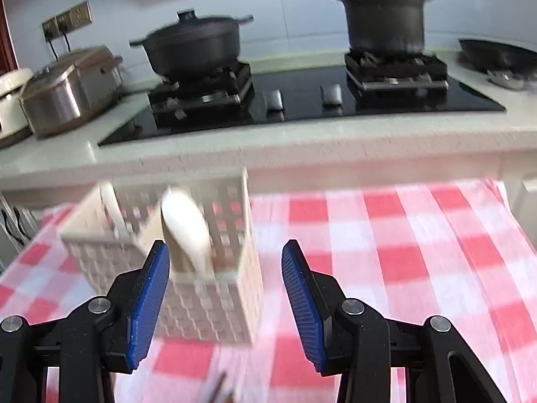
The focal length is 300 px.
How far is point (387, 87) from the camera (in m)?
0.532
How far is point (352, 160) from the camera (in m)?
0.397
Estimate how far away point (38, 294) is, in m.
0.357
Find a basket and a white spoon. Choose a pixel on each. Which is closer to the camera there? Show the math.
Basket: pixel (218, 308), depth ≈ 22.0 cm
White spoon: pixel (182, 217), depth ≈ 24.6 cm
Compare the depths: 22.0 < 24.6
Answer: basket
